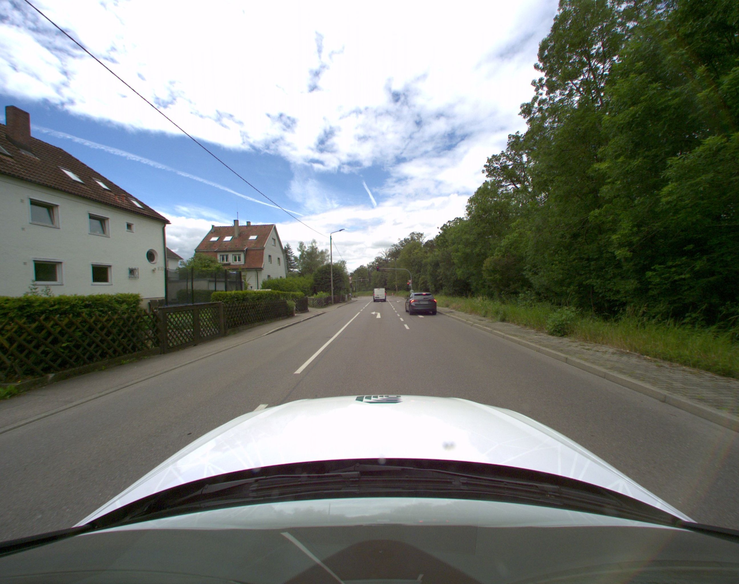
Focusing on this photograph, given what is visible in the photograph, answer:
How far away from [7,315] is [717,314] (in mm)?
17870

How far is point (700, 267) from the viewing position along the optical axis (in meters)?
8.24

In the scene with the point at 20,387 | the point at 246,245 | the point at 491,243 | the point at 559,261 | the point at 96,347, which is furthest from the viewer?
the point at 246,245

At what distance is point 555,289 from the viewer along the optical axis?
14883 millimetres

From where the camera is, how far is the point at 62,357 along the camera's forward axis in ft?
17.4

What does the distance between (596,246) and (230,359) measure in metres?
13.6

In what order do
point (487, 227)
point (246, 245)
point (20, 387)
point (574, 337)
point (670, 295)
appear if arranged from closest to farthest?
1. point (20, 387)
2. point (574, 337)
3. point (670, 295)
4. point (487, 227)
5. point (246, 245)

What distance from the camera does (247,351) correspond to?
25.9 ft

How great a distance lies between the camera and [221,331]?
10.7 meters

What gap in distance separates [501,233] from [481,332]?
70.2ft

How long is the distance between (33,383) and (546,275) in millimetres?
18958

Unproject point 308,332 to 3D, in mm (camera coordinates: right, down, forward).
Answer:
(-2672, 1680, 11168)

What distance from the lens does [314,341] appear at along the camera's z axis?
29.4ft

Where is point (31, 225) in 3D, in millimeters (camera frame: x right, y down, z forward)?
(-16058, -3014, 12939)

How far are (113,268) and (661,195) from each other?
24.7m

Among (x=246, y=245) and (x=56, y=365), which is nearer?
(x=56, y=365)

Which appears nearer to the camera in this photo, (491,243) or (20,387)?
(20,387)

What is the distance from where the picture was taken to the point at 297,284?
113 ft

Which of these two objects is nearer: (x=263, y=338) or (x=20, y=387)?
(x=20, y=387)

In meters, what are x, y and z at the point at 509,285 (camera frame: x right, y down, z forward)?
(11.17, -0.44, 23.00)

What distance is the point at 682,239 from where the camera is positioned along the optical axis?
864 cm

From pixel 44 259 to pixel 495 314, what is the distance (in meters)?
21.7

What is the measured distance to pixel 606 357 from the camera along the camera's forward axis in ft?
18.7
